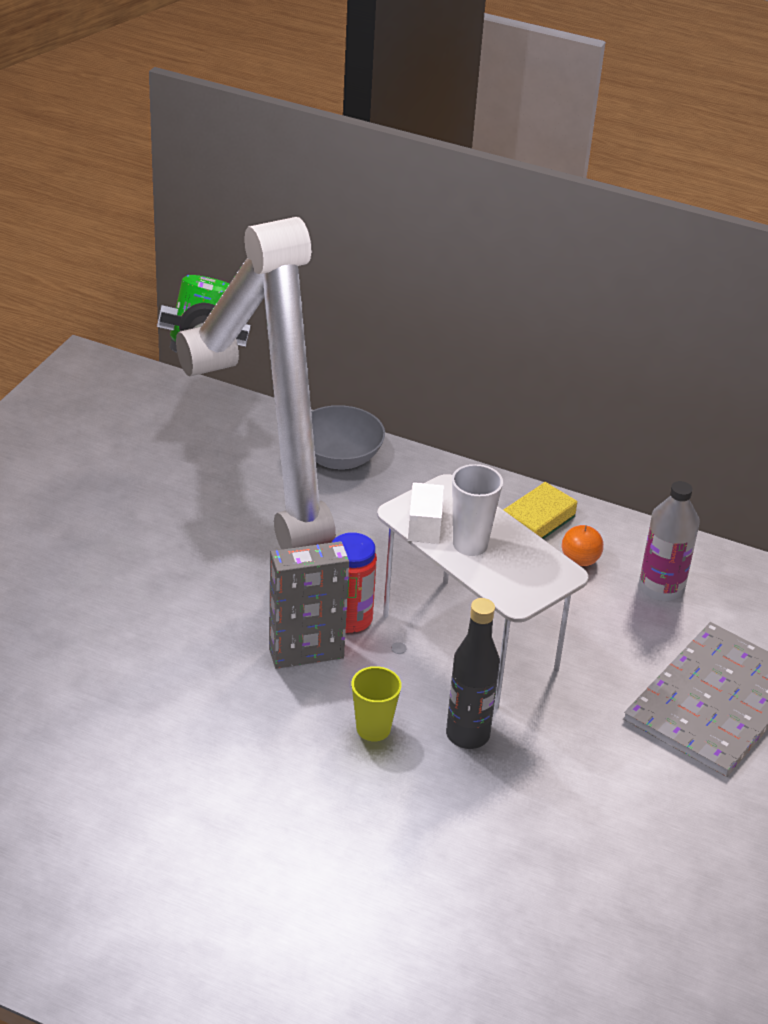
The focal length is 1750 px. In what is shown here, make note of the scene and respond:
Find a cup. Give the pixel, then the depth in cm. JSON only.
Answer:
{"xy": [375, 701], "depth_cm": 227.5}

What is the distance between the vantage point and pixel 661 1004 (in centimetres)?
203.9

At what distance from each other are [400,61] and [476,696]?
1.547 metres

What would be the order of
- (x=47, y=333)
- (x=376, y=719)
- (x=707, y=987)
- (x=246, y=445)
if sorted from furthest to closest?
(x=47, y=333) → (x=246, y=445) → (x=376, y=719) → (x=707, y=987)

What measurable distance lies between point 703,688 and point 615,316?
2.471 feet

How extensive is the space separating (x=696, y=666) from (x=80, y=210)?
271.2 centimetres

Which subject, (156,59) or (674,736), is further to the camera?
(156,59)

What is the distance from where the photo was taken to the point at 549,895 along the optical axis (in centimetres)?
215.3

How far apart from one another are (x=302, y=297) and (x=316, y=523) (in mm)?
824

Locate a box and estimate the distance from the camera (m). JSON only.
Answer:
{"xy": [425, 513], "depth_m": 2.343}

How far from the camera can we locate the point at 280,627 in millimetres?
2382

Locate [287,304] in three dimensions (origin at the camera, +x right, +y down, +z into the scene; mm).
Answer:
(-127, -273, 2308)

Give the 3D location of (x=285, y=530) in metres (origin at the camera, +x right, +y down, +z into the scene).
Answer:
(-0.138, 0.026, 2.452)

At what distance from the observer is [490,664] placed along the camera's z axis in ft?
7.372

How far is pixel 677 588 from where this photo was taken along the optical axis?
2.571m

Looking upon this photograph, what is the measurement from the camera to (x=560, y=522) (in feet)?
8.828

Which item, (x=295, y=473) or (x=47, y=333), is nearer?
(x=295, y=473)

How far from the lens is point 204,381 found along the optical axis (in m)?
2.948

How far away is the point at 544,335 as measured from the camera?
2.997m
